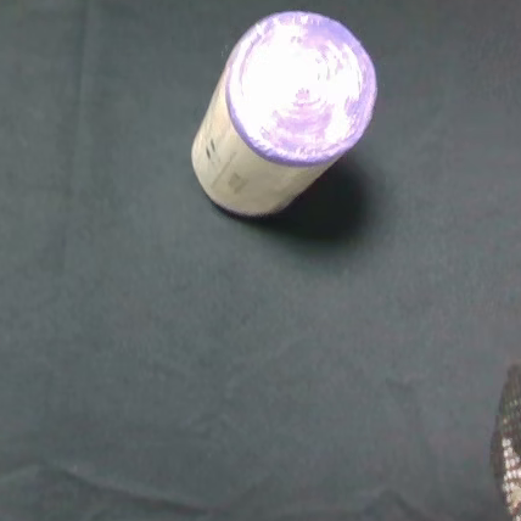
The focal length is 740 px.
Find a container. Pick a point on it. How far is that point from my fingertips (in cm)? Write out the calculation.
Where the fingertips would meet: at (179, 424), depth: about 12.4 cm
Container: at (281, 117), depth: about 29.9 cm
Forward = object depth - fingertip depth = 29.9 - 12.4 = 17.5 cm
Right of the fingertips: about 4.6 cm
Down from the fingertips: about -8.1 cm
Straight-line distance = sqrt(forward^2 + right^2 + down^2) = sqrt(17.5^2 + 4.6^2 + (-8.1)^2) = 19.8 cm
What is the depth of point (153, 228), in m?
0.403
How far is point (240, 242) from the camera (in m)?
0.406
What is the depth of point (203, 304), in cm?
39.9
